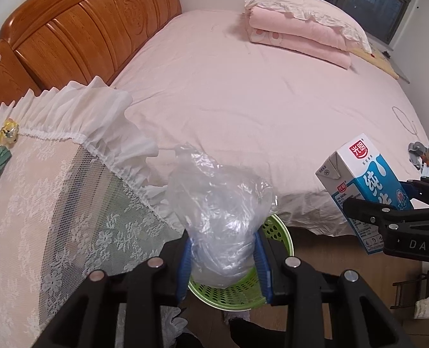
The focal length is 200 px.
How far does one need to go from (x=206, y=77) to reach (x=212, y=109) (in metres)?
0.200

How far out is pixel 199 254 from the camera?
10.2 cm

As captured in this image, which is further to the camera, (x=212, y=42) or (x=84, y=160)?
(x=212, y=42)

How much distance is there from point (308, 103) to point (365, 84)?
617mm

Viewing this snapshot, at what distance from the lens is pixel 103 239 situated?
240mm

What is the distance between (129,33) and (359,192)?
107.8 centimetres

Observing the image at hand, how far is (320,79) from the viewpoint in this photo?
780 millimetres

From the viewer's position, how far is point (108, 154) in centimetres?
23.7

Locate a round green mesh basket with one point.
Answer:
(246, 292)

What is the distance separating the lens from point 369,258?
871 millimetres

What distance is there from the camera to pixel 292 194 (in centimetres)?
52.7

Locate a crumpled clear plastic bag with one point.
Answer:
(222, 218)

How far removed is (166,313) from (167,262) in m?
0.621

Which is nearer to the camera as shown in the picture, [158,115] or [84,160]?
[84,160]

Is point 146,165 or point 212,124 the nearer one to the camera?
point 146,165

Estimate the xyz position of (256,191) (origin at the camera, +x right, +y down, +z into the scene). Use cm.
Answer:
(2.6, 1.1, 11.8)

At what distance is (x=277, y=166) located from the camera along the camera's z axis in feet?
1.793

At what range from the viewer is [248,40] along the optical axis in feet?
3.045

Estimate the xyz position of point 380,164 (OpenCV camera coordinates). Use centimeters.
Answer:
(16.1, -1.1, 14.1)
